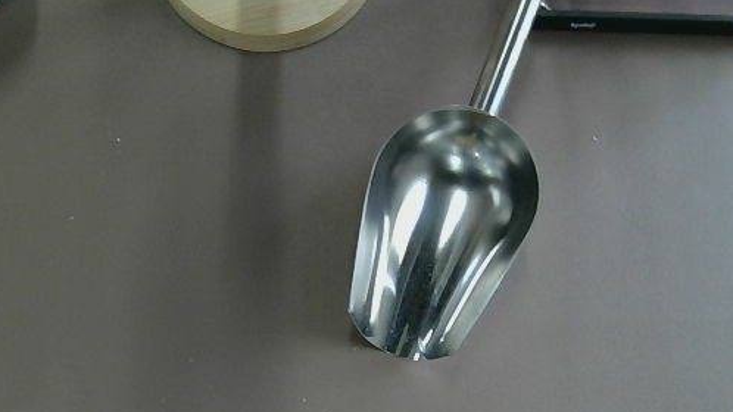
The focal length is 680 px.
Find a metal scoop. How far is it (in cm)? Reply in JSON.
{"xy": [451, 199], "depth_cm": 40.1}
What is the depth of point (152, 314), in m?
0.41
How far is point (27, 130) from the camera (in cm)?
42.8
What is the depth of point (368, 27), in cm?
44.2
